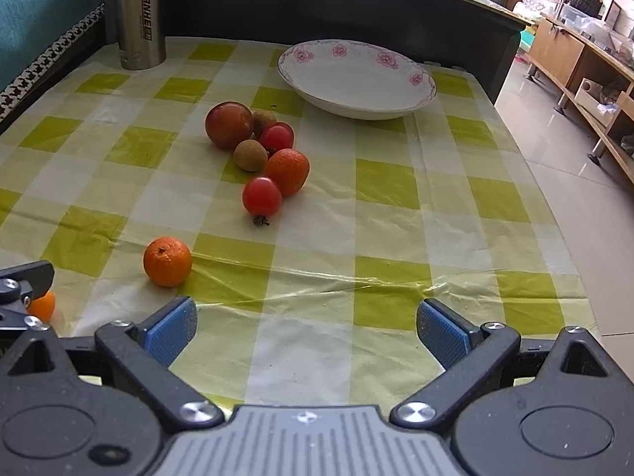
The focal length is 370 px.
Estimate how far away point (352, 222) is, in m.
0.28
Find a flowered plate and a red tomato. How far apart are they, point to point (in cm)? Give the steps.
Flowered plate: pixel (351, 79), depth ≈ 43.5 cm
Red tomato: pixel (262, 196), depth ≈ 26.4 cm
Offset across the image ≈ 17.6 cm
Depth offset = 43.5 - 26.4 = 17.1 cm
Total distance = √(offset across the image² + depth offset²) = √(17.6² + 17.1²) = 24.5 cm
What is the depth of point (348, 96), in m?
0.41
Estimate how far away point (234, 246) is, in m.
0.26
